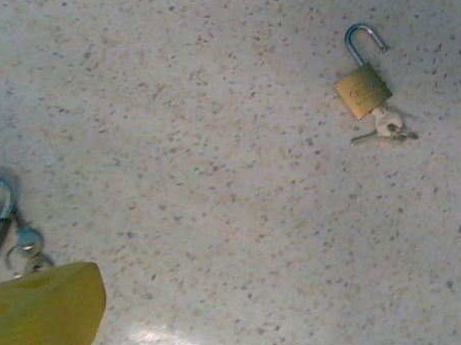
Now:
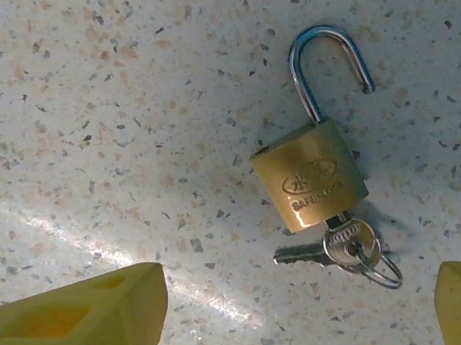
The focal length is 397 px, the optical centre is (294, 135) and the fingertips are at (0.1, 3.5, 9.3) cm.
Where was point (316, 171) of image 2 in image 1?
[365, 85]
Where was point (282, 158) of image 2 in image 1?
[347, 82]
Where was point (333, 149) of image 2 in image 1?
[371, 77]
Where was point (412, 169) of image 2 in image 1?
[414, 87]
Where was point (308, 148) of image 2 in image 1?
[359, 76]
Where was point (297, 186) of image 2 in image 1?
[357, 93]
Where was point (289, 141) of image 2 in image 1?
[349, 74]
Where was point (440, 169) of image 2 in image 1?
[428, 85]
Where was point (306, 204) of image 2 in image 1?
[362, 101]
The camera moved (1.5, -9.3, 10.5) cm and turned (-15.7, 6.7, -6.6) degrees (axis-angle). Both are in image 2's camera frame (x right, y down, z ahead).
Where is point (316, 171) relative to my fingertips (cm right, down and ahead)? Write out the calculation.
Same point in image 1: (365, 85)
Lens distortion: small
Corrected for the turn = (365, 85) rotated by (15.7, -6.7, 6.6) degrees = (333, -24)
Parallax in y = -24 - 171 = -195 px
Pixels from centre = -24 - 135 = -159 px
Depth = (focal length · move down - pixels from centre · move ahead) / parallax = (397 · (-9.3) - (-159) · 10.5) / (-195) = (-3692.1 - (-1669.5)) / (-195) = -2022.6 / (-195) = 10.4 cm
Right of the camera = (x - centre x) · depth / focal length = (316 - 294) · 10.4 / 397 = 0.6 cm
Down from the camera = (y - centre y) · depth / focal length = (171 - 135) · 10.4 / 397 = 0.9 cm
From the fingertips = (right, down, depth) - fingertips = (0.6, 0.9, 10.4) - (0.1, 3.5, 9.3) = (0.5, -2.6, 1.1) cm
Between the fingers? no
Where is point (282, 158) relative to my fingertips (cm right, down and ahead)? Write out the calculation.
Same point in image 1: (347, 82)
Lens distortion: small
Corrected for the turn = (347, 82) rotated by (15.7, -6.7, 6.6) degrees = (315, -30)
Parallax in y = -30 - 158 = -188 px
Pixels from centre = -30 - 135 = -165 px
Depth = (focal length · move down - pixels from centre · move ahead) / parallax = (397 · (-9.3) - (-165) · 10.5) / (-188) = (-3692.1 - (-1732.5)) / (-188) = -1959.6 / (-188) = 10.4 cm
Right of the camera = (x - centre x) · depth / focal length = (282 - 294) · 10.4 / 397 = -0.3 cm
Down from the camera = (y - centre y) · depth / focal length = (158 - 135) · 10.4 / 397 = 0.6 cm
From the fingertips = (right, down, depth) - fingertips = (-0.3, 0.6, 10.4) - (0.1, 3.5, 9.3) = (-0.4, -2.9, 1.1) cm
Between the fingers? no
